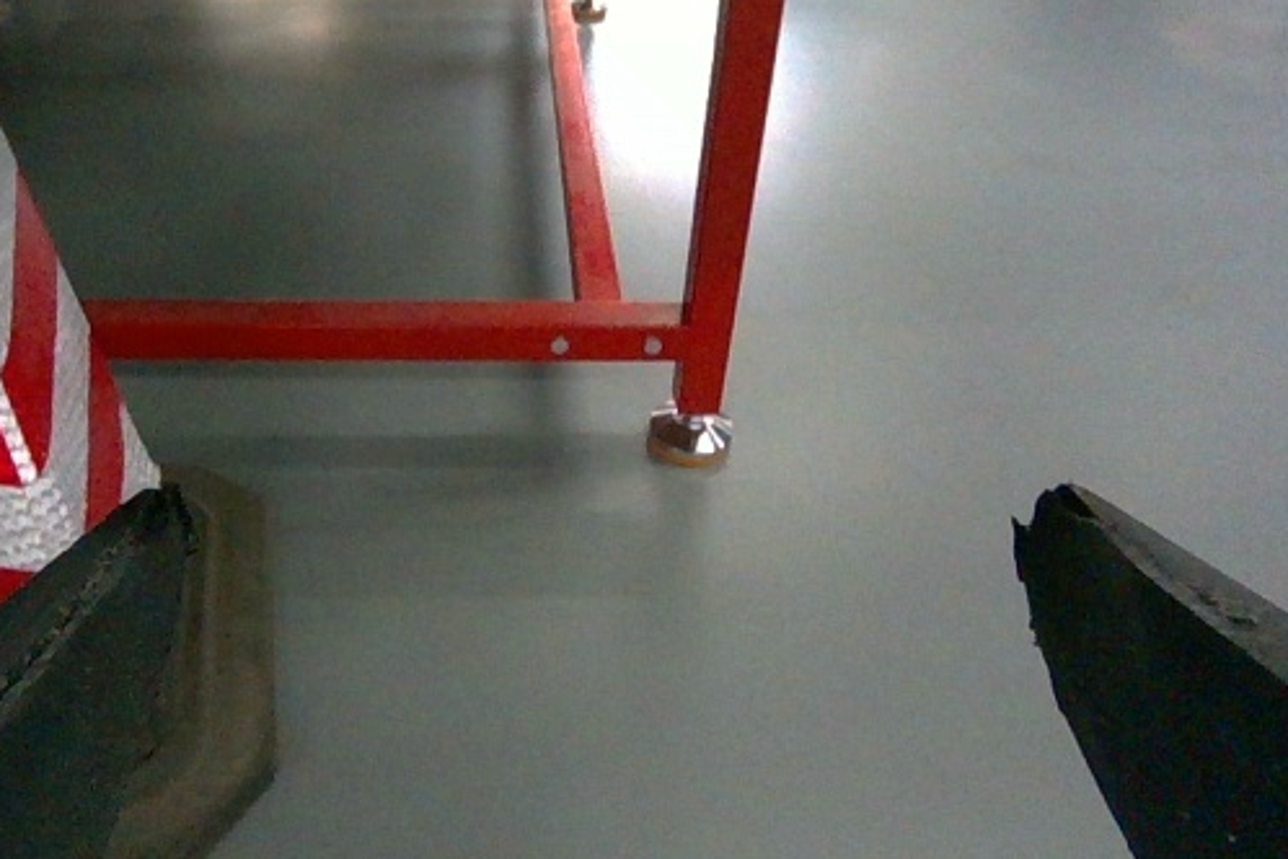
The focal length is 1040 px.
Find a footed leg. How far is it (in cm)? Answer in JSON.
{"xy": [694, 433], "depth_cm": 94.2}
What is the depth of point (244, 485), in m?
0.92
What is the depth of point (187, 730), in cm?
68.1
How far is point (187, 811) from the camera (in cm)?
63.5
